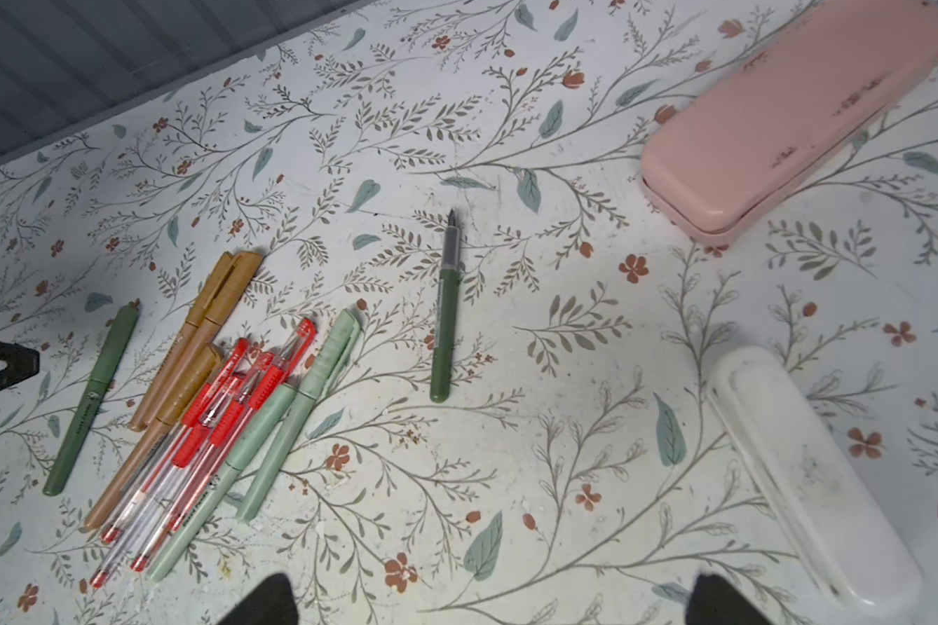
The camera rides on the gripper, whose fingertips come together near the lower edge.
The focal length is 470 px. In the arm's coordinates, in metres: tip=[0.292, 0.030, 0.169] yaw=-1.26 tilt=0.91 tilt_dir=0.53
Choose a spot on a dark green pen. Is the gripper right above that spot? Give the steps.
Dark green pen: at (448, 285)
Where the gripper would land: (587, 577)
Error right in the image ≈ -0.077 m
Error up in the image ≈ 0.156 m
Image right, in the arm's axes = (cos(yaw), sin(yaw)) = (cos(-1.26), sin(-1.26)) = (0.306, -0.952)
Image up, in the arm's axes = (-sin(yaw), cos(yaw)) = (0.952, 0.306)
Move = error right × image right + error up × image up = -0.077 × (0.306, -0.952) + 0.156 × (0.952, 0.306) = (0.125, 0.121) m
New position = tip + move = (0.292, 0.030) + (0.125, 0.121) = (0.417, 0.151) m
Length of the move = √(0.125² + 0.121²) = 0.174 m
Lined up (within 0.02 m)? 0.174 ≥ 0.02, so no
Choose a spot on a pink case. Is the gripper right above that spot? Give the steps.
Pink case: at (733, 154)
Where the gripper would land: (587, 577)
Error right in the image ≈ 0.094 m
Error up in the image ≈ 0.194 m
Image right, in the arm's axes = (cos(yaw), sin(yaw)) = (cos(-1.26), sin(-1.26)) = (0.306, -0.952)
Image up, in the arm's axes = (-sin(yaw), cos(yaw)) = (0.952, 0.306)
Move = error right × image right + error up × image up = 0.094 × (0.306, -0.952) + 0.194 × (0.952, 0.306) = (0.213, -0.030) m
New position = tip + move = (0.292, 0.030) + (0.213, -0.030) = (0.505, 0.000) m
Length of the move = √(0.213² + (-0.030)²) = 0.215 m
Lined up (within 0.02 m)? 0.215 ≥ 0.02, so no
